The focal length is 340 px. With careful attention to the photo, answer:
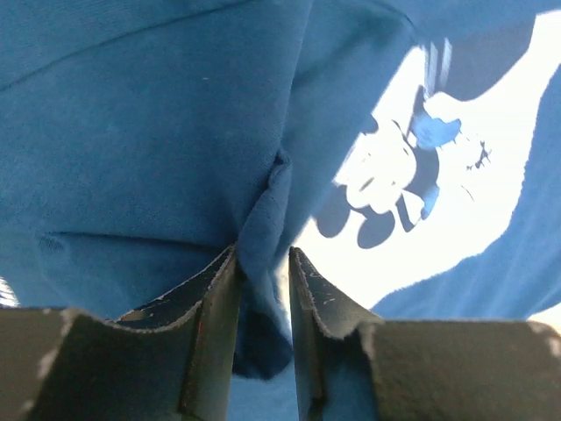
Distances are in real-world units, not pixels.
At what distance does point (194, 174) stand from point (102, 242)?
0.156ft

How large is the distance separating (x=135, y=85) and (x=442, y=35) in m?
0.14

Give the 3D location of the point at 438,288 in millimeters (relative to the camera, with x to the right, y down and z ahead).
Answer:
(113, 54, 240)

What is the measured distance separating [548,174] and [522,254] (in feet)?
0.22

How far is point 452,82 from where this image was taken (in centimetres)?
16.9

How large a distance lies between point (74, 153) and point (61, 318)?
117mm

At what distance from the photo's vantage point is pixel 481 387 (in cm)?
2.9

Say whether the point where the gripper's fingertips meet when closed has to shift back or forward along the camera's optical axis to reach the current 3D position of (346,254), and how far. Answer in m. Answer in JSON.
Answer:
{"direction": "forward", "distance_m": 0.039}

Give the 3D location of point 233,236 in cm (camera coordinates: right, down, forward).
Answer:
(-2.1, 1.1, 15.8)

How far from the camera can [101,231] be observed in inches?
5.52

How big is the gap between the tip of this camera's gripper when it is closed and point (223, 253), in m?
0.03

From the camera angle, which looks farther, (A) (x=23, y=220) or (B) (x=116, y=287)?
(B) (x=116, y=287)

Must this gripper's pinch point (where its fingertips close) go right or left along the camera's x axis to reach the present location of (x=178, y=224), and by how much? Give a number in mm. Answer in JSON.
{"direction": "left", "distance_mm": 38}

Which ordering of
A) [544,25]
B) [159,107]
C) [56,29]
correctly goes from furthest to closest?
[544,25]
[159,107]
[56,29]

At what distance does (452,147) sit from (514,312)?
0.666 feet

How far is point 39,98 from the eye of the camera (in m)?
0.12

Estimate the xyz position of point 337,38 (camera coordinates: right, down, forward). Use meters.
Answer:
(0.024, -0.071, 0.138)

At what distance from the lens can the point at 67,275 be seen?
0.14 m

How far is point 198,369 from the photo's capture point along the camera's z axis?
7.1 cm

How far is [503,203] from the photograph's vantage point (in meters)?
0.23

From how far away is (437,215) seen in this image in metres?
0.21

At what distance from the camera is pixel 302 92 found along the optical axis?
0.14 m

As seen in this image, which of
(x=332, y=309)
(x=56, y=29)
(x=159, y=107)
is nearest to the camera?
(x=332, y=309)

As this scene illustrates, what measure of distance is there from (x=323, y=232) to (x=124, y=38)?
119 millimetres

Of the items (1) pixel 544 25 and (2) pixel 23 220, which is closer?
(2) pixel 23 220

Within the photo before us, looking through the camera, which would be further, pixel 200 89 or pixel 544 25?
pixel 544 25

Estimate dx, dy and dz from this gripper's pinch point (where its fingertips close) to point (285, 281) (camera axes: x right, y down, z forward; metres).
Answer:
(0.009, 0.018, 0.031)
